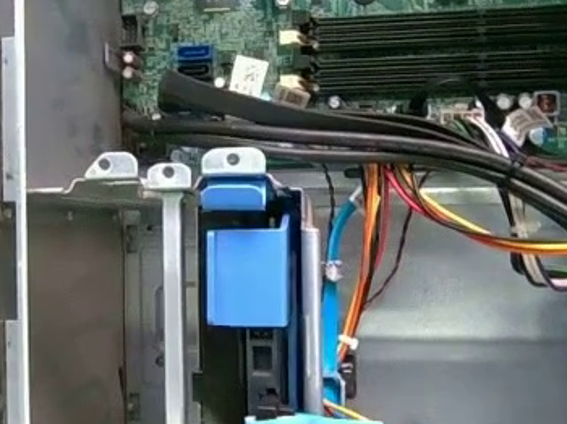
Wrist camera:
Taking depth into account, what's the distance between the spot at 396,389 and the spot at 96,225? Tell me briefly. 16.8 centimetres or so.
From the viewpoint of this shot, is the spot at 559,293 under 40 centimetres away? yes
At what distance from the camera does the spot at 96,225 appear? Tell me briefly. 28.8 centimetres.
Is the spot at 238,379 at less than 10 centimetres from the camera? no
